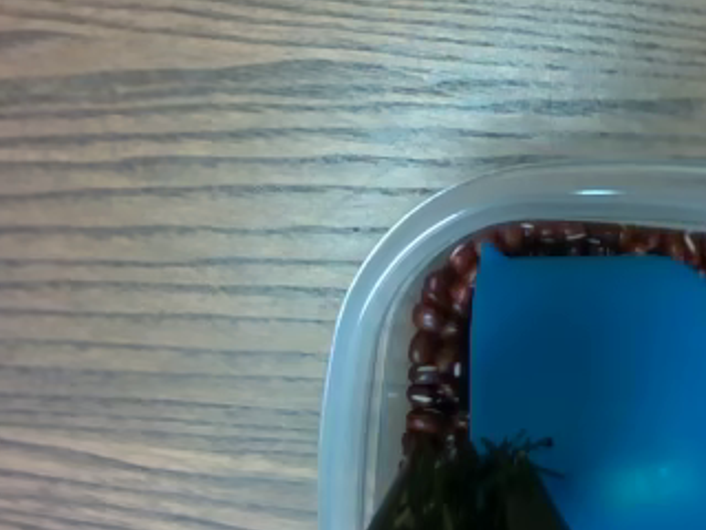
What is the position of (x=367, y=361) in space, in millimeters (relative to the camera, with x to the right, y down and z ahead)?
(3, 18, 140)

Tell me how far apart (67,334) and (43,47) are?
8.4 cm

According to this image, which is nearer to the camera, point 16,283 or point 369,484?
point 369,484

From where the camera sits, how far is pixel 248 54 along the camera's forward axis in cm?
21.0

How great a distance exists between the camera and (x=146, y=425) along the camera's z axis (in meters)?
0.231

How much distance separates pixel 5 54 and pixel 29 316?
7.7 cm

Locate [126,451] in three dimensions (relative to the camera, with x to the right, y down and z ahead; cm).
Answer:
(-6.6, 5.5, 23.3)

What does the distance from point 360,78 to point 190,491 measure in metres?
0.133

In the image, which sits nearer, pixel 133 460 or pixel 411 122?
pixel 411 122

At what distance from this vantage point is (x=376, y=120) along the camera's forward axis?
0.205 metres

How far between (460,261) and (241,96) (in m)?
0.090

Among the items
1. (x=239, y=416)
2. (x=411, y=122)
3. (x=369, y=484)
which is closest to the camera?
(x=369, y=484)

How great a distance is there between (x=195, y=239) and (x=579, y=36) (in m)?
0.125

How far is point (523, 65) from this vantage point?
194 millimetres

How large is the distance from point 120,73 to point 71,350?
0.083m

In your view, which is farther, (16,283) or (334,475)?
(16,283)

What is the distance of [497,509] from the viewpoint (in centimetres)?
7.7

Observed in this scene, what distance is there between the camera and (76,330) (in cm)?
23.1

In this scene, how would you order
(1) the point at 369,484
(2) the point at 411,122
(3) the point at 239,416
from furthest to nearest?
(3) the point at 239,416 > (2) the point at 411,122 > (1) the point at 369,484

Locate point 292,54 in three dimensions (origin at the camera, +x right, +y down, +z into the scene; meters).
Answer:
(-0.016, -0.060, 0.208)

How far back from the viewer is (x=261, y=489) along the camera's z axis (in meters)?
0.226

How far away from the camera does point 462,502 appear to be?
3.14 inches

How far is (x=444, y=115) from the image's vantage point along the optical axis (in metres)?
0.201
